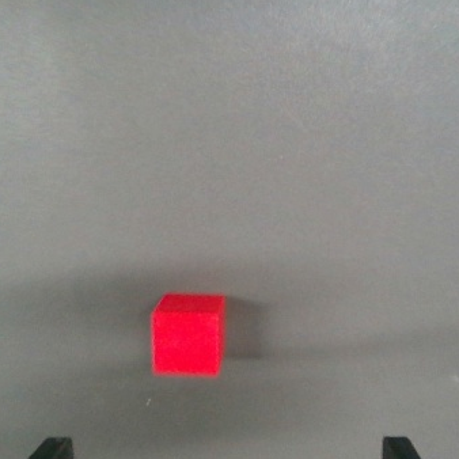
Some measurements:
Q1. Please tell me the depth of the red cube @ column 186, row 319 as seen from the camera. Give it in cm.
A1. Estimated at 26.6 centimetres.

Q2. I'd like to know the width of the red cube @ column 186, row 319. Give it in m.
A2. Maybe 0.037 metres.

